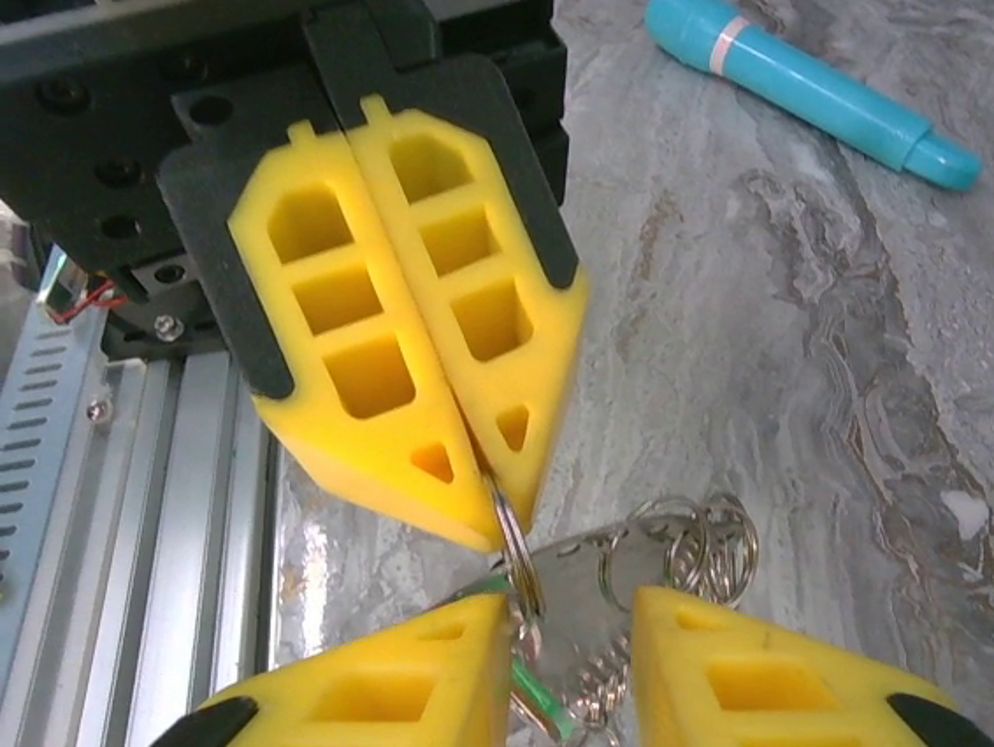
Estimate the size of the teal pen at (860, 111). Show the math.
Real size ≈ 23.3 cm
Opposite edges: (648, 3), (978, 171)
Apparent size = √((978 − 648)² + (171 − 3)²) = 370 px
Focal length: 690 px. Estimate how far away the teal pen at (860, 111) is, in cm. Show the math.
Depth = focal length × real size / apparent size = 690 × 23.3 / 370 = 43.5 cm
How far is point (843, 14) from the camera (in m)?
0.51
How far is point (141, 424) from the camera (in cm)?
32.6
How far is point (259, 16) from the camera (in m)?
0.10
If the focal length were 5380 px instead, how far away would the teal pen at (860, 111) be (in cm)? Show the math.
Depth = focal length × real size / apparent size = 5380 × 23.3 / 370 = 338.8 cm
